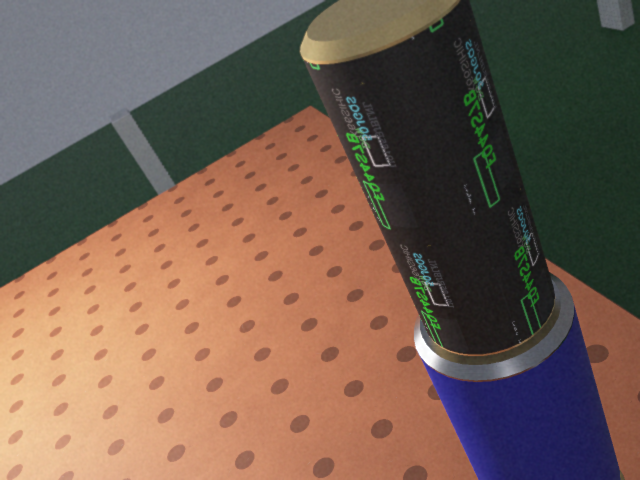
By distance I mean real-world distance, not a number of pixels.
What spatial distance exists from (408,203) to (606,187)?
177.4 cm

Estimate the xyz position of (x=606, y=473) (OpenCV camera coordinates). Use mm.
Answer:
(128, 105, 302)

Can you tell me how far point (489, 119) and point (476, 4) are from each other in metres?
3.33

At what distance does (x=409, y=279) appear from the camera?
0.25 m

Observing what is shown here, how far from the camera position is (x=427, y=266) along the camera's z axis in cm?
23.2

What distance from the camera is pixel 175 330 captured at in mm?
807

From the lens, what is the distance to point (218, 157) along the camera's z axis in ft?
10.13

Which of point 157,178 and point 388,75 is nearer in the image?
point 388,75

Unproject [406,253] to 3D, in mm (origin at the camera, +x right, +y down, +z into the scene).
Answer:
(30, 5, 234)

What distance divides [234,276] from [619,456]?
50.6 centimetres

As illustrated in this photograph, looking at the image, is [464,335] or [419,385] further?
[419,385]

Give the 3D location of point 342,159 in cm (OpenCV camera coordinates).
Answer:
(3.3, -11.7, 97.6)

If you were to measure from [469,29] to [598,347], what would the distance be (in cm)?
41.7

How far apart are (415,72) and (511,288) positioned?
0.292ft

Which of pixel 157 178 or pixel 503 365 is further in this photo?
pixel 157 178

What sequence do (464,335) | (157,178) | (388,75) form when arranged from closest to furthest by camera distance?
1. (388,75)
2. (464,335)
3. (157,178)

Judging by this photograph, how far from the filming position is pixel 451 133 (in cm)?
20.1

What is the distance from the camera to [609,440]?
0.30 m

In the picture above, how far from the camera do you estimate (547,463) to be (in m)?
0.28

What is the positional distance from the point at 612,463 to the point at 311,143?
31.87 inches

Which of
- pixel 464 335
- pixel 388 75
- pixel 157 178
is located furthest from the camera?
pixel 157 178

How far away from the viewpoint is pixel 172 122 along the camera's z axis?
3749 millimetres

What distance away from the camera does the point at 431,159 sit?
204mm
